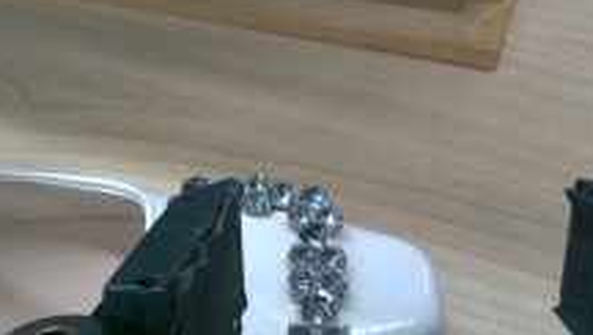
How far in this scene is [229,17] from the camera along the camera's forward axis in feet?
0.87

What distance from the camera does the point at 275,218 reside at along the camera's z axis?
0.14 m

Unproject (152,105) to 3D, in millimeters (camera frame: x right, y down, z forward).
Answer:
(-55, -24, 236)

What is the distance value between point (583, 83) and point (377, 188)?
0.09 m

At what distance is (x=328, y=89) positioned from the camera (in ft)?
0.75

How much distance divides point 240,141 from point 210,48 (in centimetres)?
5.9

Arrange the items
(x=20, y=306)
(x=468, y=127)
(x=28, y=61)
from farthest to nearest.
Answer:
1. (x=28, y=61)
2. (x=468, y=127)
3. (x=20, y=306)

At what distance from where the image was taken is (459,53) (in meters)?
0.23

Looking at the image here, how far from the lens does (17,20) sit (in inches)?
11.45

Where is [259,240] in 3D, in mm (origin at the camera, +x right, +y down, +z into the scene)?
(-8, 17, 142)

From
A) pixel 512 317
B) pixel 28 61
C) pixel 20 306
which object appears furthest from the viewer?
pixel 28 61

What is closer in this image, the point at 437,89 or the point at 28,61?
the point at 437,89

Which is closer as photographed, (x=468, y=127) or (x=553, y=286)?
(x=553, y=286)

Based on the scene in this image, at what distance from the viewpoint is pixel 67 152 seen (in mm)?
224

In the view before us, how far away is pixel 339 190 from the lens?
194mm

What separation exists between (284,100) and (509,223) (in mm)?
96

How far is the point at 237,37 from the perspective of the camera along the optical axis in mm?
259

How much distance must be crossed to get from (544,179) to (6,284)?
0.17 meters

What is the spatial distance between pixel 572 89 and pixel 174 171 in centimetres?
14.7

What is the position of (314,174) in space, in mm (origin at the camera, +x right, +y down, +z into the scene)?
(6, 2, 201)

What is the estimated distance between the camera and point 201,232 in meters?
0.08

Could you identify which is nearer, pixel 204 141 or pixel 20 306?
pixel 20 306
